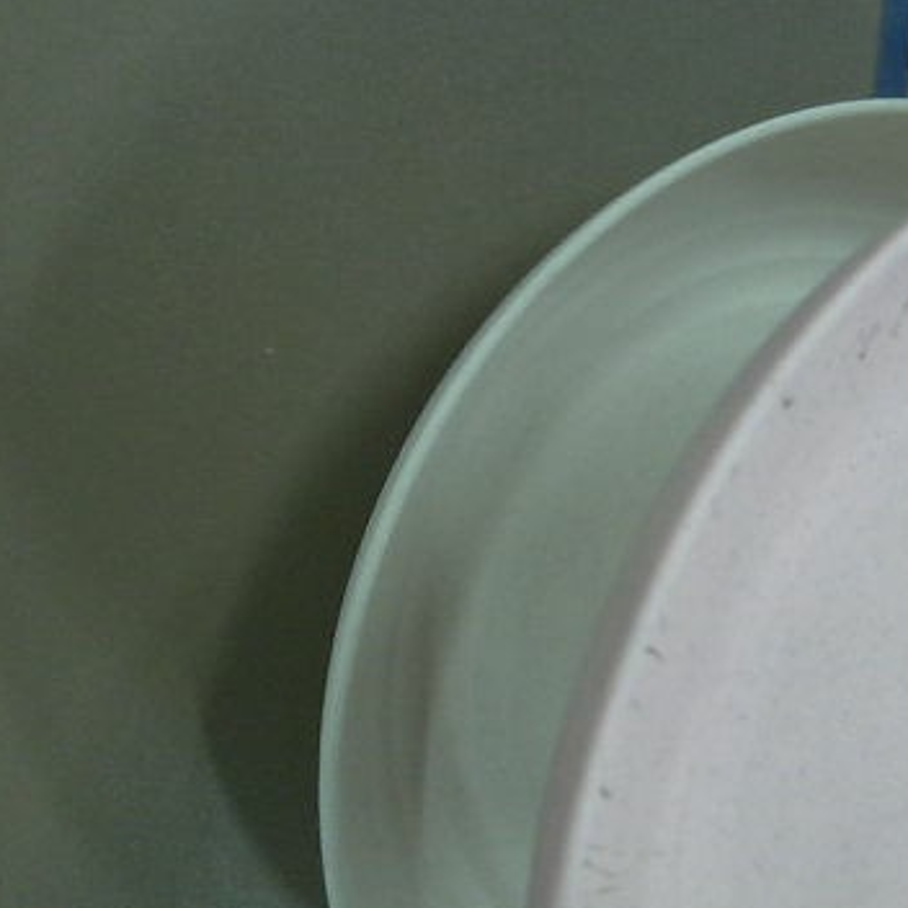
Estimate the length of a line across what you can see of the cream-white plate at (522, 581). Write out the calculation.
Physical span ≈ 16.3 cm
Opposite edges: (328, 903), (839, 103)
Span in the image = √((839 - 328)² + (903 - 103)²) = 949 px
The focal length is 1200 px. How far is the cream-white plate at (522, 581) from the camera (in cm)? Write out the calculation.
Distance from the camera = focal length × physical span / span in the image = 1200 × 16.3 / 949 = 20.6 cm
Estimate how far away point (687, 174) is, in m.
0.203
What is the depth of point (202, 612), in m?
0.206
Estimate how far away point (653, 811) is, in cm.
16.9
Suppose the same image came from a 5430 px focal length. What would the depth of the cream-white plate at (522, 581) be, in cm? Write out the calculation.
Distance from the camera = focal length × physical span / span in the image = 5430 × 16.3 / 949 = 93.3 cm
